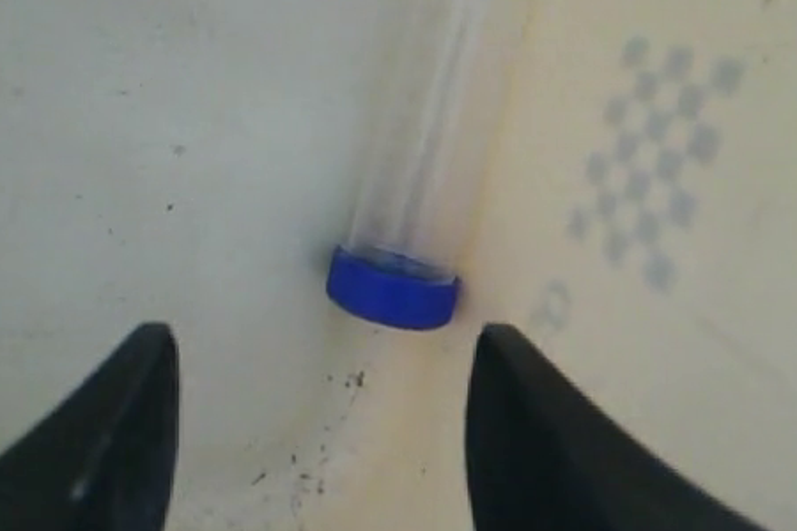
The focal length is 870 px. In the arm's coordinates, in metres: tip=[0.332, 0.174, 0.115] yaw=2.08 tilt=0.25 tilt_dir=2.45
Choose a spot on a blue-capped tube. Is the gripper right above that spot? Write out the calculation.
Blue-capped tube: at (413, 167)
Where the gripper would land: (225, 158)
Offset right in the picture: about 0.051 m
Offset up in the picture: about -0.003 m
Picture right, in the arm's axes = (cos(yaw), sin(yaw)) = (cos(2.08), sin(2.08)) = (-0.487, 0.873)
Picture up, in the arm's axes = (-sin(yaw), cos(yaw)) = (-0.873, -0.487)
Move = offset right * picture right + offset up * picture up = 0.051 * (-0.487, 0.873) + (-0.003) * (-0.873, -0.487) = (-0.022, 0.046) m
New position = tip + move = (0.332, 0.174) + (-0.022, 0.046) = (0.310, 0.220) m
Distance to move = sqrt((-0.022)^2 + 0.046^2) = 0.051 m
Lined up (within 0.02 m)? 0.051 >= 0.02, so no
